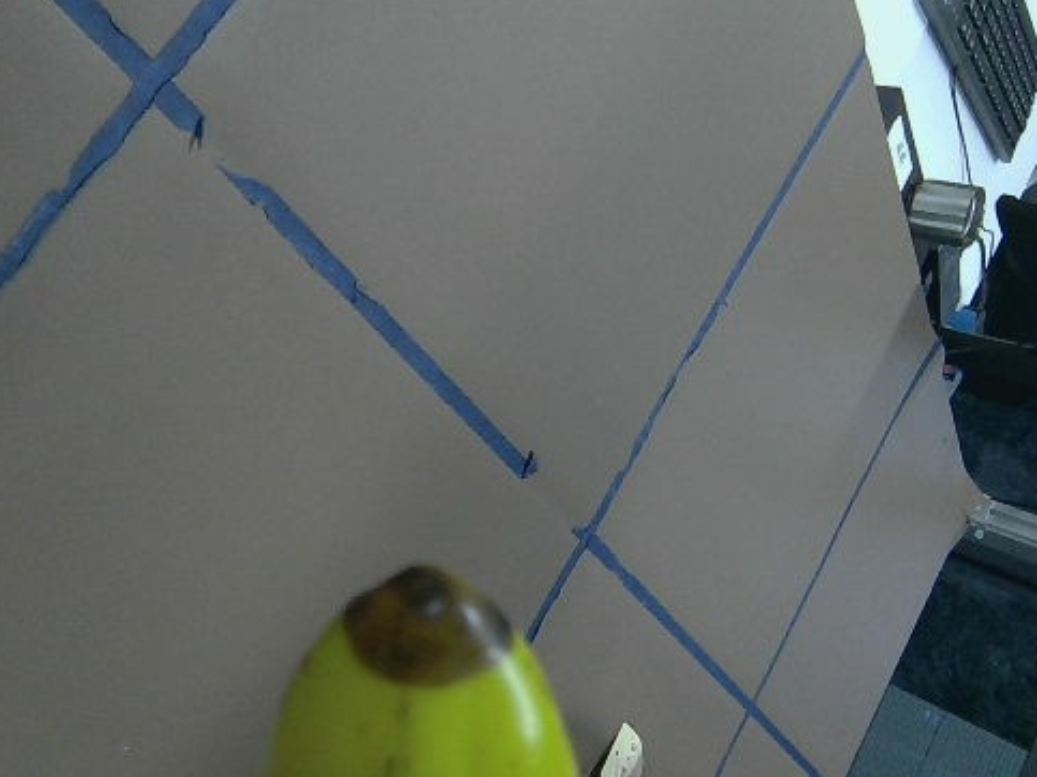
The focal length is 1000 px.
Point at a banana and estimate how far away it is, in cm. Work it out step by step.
Location: (421, 709)
Opposite edges: (288, 688), (548, 688)
Span in the image = 548 − 288 = 260 px
Real span ≈ 2.9 cm
Distance from the camera = focal length × real span ÷ span in the image = 1000 × 2.9 ÷ 260 = 11.2 cm
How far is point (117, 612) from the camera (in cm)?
36.8
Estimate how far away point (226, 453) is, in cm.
38.5
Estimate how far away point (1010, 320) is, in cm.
115.1
